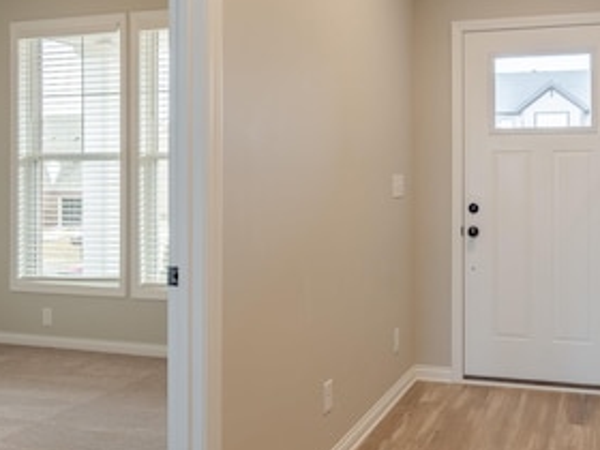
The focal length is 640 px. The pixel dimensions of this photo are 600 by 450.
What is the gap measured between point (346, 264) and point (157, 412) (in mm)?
1543

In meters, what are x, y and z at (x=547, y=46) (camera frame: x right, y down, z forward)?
(1.44, -1.05, 3.51)

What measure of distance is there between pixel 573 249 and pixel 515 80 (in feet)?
3.49

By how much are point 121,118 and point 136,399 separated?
204 cm

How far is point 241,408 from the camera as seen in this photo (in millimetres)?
2123

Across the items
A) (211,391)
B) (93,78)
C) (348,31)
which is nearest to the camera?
(211,391)

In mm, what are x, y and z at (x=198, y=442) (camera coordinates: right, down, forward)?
(-269, 613, 1940)

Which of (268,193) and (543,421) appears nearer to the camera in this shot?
(268,193)

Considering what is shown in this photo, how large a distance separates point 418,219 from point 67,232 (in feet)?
9.07

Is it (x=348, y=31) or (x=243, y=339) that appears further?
(x=348, y=31)

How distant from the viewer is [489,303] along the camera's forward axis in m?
3.75

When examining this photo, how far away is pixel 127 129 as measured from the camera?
493 cm

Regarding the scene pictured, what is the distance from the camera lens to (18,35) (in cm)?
530

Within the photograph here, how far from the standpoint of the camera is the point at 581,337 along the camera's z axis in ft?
11.5

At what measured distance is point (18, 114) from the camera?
533 cm

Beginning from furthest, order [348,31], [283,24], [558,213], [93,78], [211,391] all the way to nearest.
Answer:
[93,78]
[558,213]
[348,31]
[283,24]
[211,391]

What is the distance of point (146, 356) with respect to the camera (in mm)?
4973

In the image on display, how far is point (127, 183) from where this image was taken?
4.94 m

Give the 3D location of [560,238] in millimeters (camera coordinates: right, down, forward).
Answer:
(1519, 84, 3531)

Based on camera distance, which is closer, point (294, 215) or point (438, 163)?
point (294, 215)

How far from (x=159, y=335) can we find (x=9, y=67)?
2.33m

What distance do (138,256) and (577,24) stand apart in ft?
11.2

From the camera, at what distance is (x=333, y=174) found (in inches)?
110
